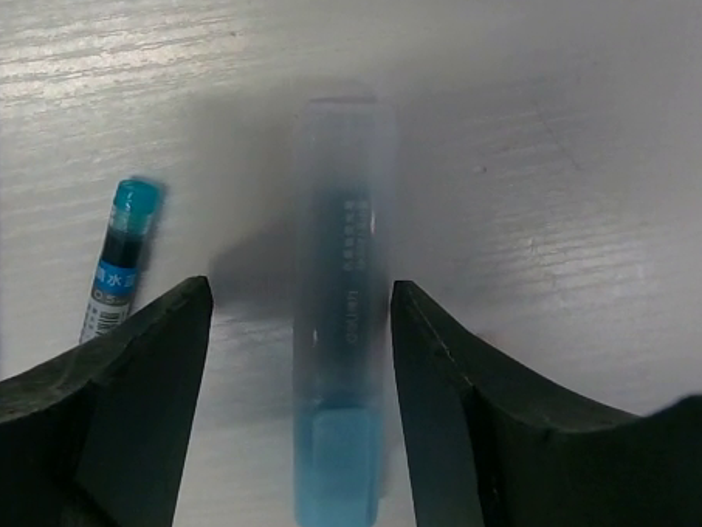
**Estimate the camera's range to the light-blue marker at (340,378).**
158mm

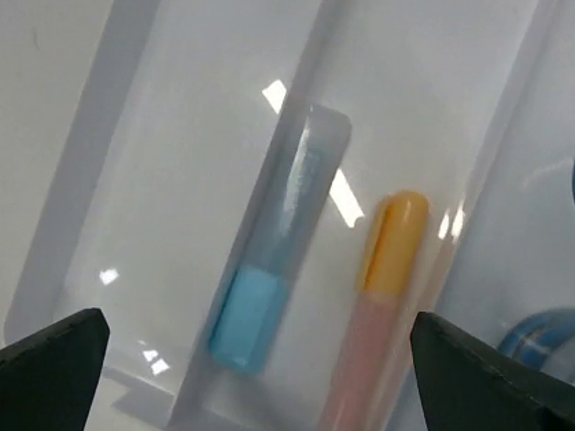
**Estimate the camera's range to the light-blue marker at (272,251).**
230mm

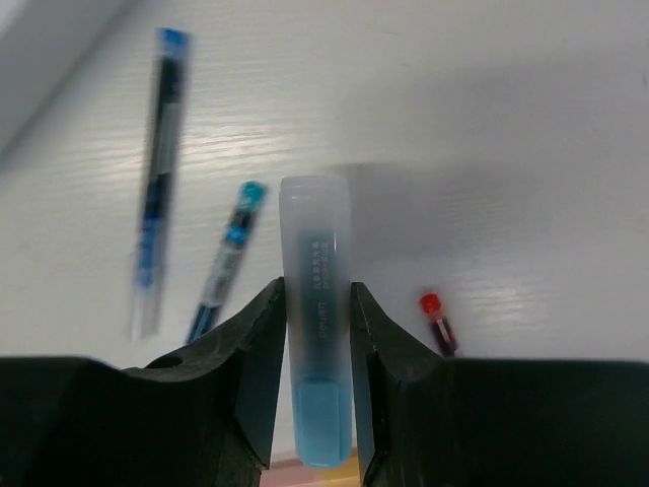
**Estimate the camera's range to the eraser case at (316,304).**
147mm

